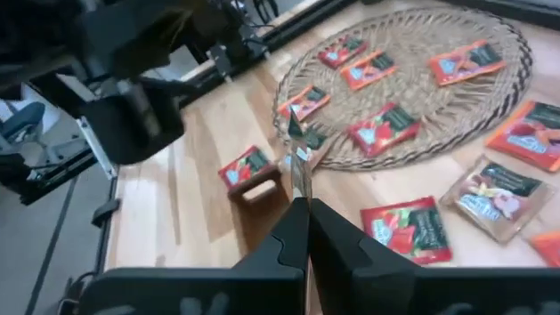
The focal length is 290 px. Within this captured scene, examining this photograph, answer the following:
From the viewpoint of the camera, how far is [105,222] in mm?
518

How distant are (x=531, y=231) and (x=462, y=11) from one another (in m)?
0.39

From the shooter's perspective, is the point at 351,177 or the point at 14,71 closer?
the point at 14,71

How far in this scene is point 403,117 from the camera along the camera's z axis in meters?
0.37

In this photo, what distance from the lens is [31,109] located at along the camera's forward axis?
9.230 feet

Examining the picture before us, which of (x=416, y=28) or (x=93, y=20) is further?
(x=416, y=28)

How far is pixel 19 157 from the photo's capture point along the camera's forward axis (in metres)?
0.67

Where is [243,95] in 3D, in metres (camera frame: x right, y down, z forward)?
(-0.076, -0.128, 0.601)

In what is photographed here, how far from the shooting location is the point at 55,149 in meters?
2.85

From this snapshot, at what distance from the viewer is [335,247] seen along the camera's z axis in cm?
6.9

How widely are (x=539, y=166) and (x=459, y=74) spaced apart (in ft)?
0.52

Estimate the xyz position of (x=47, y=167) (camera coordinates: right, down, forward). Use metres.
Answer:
(-0.581, 0.025, 0.718)

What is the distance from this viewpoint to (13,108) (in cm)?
283.3

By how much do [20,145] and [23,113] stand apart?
1.270 feet

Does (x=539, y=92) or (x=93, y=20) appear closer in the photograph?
(x=93, y=20)

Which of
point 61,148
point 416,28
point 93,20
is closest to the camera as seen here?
point 93,20

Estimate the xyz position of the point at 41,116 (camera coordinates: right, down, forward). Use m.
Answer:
(-2.338, -0.406, 2.814)

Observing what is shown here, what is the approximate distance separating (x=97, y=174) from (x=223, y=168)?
94.82 inches

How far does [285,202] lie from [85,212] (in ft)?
7.51

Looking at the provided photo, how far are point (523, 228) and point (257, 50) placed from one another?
1.866ft

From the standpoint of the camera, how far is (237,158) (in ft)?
1.54

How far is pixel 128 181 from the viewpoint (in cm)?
57.7

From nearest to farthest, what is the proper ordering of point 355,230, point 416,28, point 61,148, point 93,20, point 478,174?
point 355,230 < point 93,20 < point 478,174 < point 416,28 < point 61,148
